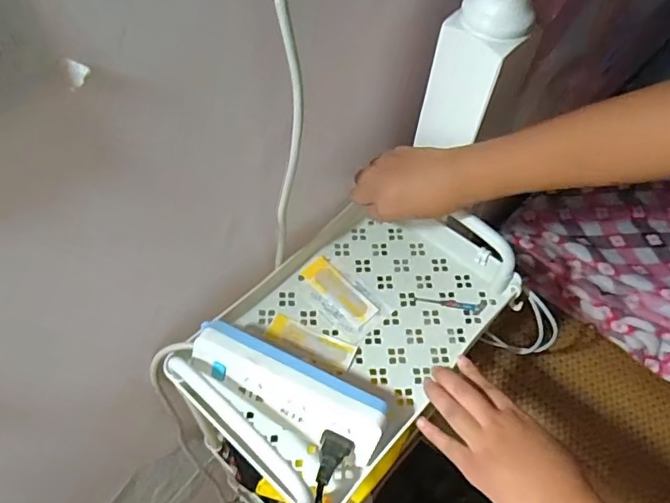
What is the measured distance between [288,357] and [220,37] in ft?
0.843

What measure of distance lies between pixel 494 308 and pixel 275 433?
0.255 metres

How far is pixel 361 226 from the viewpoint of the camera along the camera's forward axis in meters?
0.602

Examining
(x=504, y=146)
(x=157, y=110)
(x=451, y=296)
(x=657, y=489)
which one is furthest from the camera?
(x=657, y=489)

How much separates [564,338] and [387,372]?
1.196 feet

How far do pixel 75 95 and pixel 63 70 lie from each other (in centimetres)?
1.6

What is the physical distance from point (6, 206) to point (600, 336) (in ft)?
2.431

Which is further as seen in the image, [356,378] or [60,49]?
[356,378]

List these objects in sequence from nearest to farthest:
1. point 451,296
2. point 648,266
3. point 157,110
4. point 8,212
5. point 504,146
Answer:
point 8,212
point 157,110
point 504,146
point 451,296
point 648,266

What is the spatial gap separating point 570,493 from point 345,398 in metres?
0.175

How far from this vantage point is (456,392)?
44.3 centimetres

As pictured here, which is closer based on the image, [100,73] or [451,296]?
[100,73]

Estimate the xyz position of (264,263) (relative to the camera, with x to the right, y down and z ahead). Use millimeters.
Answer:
(-69, 12, 515)

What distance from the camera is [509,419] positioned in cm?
41.7

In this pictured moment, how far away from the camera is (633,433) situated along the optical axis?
0.689m

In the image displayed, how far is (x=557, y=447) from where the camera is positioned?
1.289ft

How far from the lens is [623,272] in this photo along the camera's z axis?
28.35 inches

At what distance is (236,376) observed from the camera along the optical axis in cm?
44.6

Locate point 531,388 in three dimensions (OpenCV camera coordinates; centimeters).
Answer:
(27.2, 19.0, 72.6)

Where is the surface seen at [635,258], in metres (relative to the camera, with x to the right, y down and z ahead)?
(0.426, 0.010, 0.744)

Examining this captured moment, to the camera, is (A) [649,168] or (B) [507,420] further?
(B) [507,420]

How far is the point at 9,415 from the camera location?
38.6cm

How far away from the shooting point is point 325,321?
538 mm
